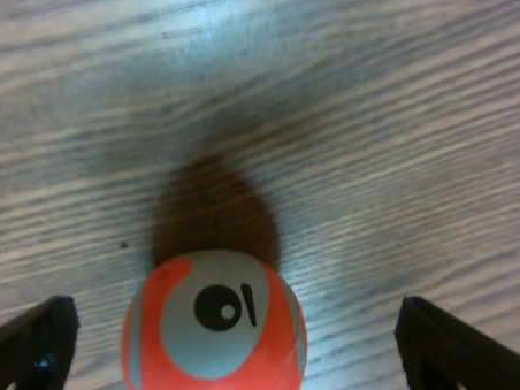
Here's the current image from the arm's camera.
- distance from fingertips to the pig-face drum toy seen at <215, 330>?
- About 5 millimeters.
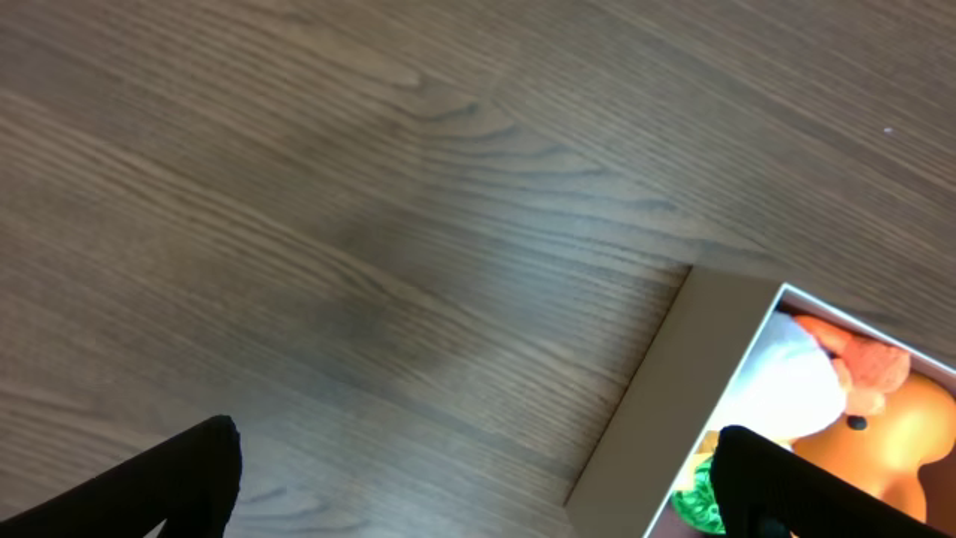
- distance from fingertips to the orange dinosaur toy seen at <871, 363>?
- About 262 millimeters.
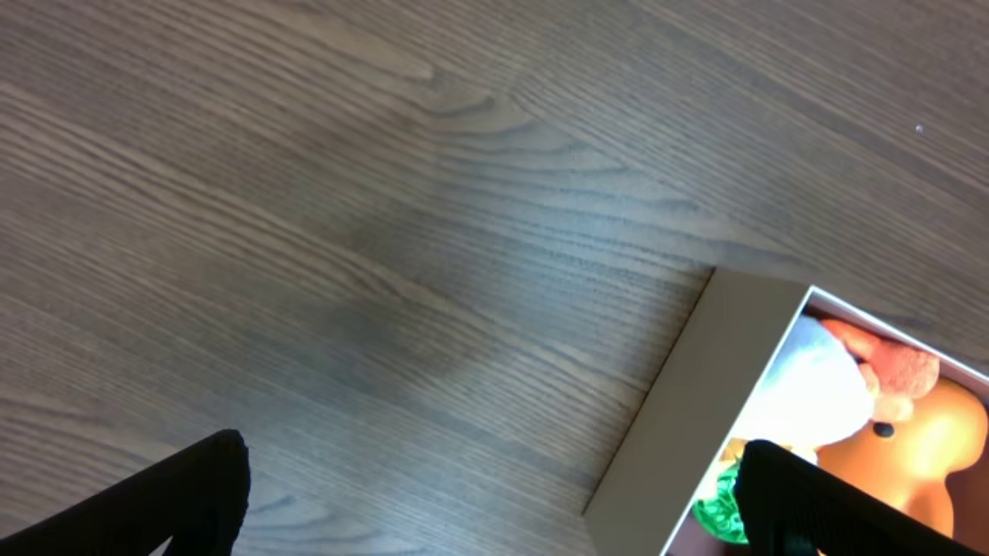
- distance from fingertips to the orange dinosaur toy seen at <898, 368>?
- About 262 millimeters.
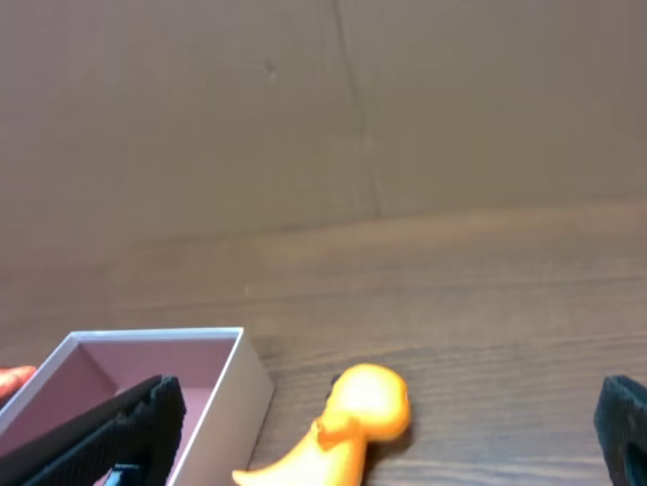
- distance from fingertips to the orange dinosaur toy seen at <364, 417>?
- About 280 millimeters.
